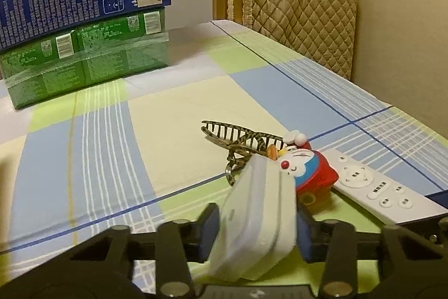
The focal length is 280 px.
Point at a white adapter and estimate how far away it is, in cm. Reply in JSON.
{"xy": [260, 215], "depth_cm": 12.5}
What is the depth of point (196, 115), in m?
0.305
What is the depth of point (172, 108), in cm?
31.6
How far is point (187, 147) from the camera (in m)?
0.263
